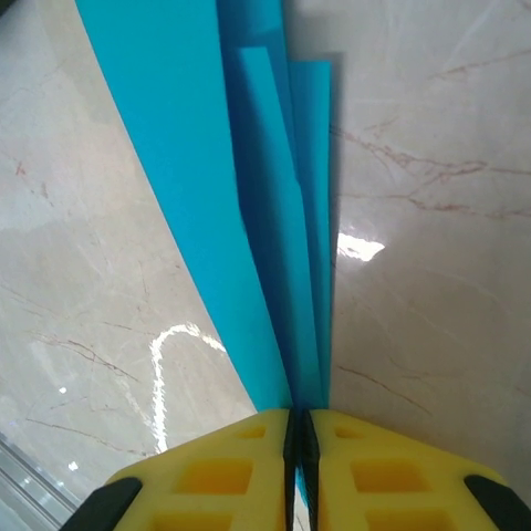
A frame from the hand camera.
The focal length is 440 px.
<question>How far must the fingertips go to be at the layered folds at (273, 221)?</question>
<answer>The distance from the fingertips to the layered folds at (273, 221) is 4.7 cm.</answer>
